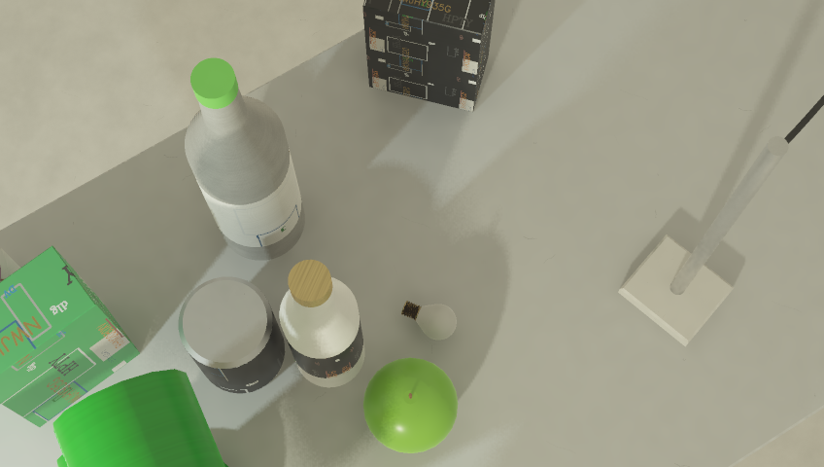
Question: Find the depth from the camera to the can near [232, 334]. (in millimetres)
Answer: ~1031 mm

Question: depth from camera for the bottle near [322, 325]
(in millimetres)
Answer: ~970 mm

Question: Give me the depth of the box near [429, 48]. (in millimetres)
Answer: ~1103 mm

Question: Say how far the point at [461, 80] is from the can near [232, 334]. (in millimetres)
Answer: ~301 mm

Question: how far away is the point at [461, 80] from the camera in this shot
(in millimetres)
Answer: ~1146 mm

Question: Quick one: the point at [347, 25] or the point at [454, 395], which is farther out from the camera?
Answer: the point at [347, 25]

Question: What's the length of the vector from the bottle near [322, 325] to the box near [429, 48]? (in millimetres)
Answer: ~270 mm

